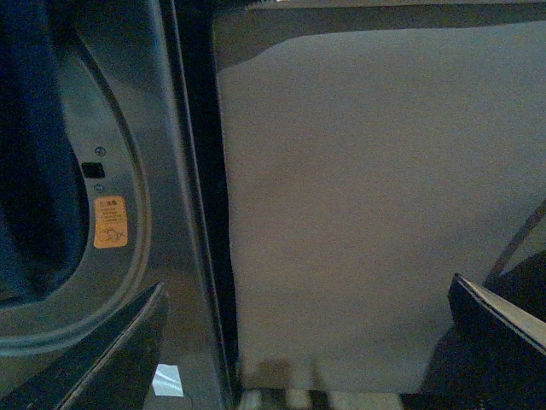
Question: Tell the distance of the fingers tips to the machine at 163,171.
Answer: about 8.2 in

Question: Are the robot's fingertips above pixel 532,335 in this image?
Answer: yes

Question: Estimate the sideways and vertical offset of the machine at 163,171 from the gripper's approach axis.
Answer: 3.9 in to the left / 1.7 in down

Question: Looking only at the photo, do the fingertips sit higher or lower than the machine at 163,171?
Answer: lower

